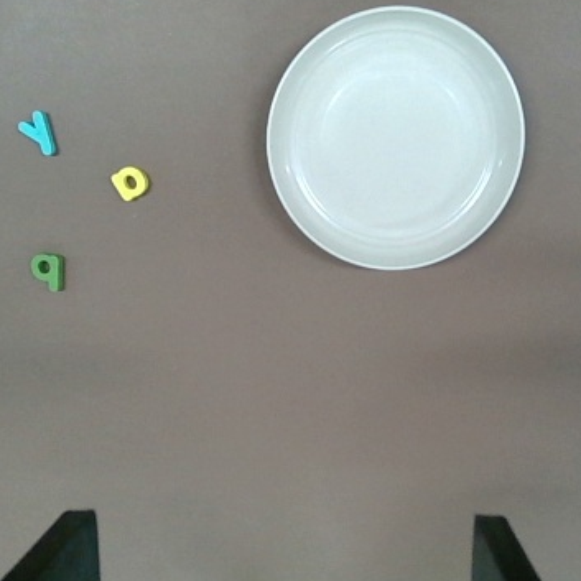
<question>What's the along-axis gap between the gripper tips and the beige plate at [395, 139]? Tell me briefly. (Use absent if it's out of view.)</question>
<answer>Roughly 361 mm.</answer>
